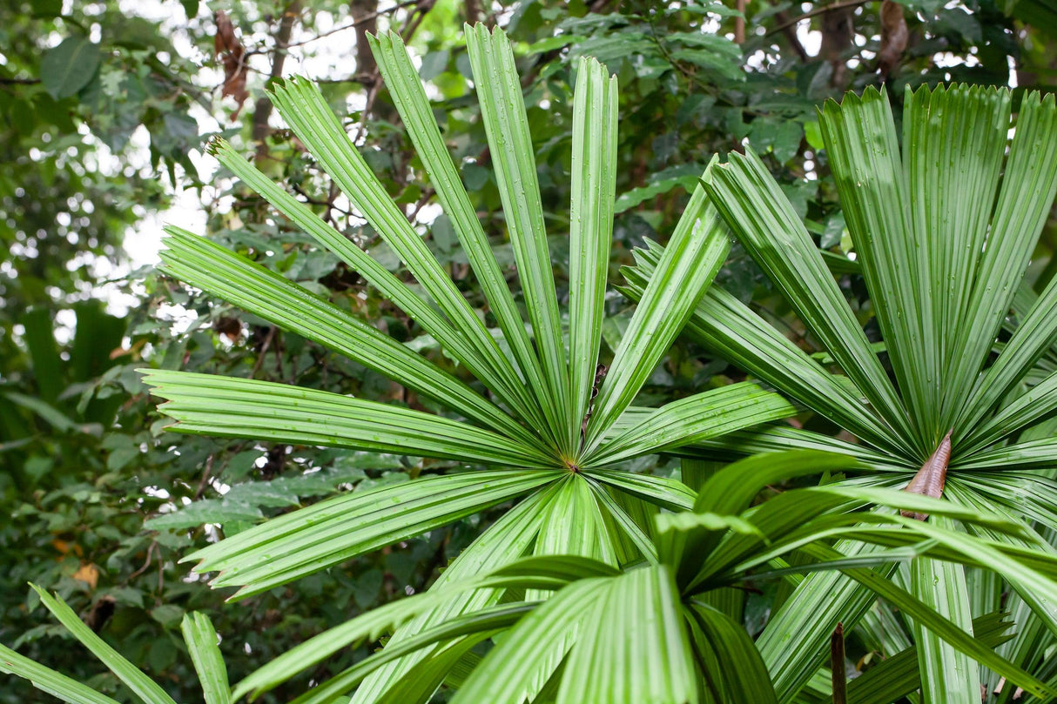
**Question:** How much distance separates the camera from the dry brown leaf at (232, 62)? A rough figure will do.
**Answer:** Close to 7ft.

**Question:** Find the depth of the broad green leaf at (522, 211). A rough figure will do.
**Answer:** Maybe 4ft.

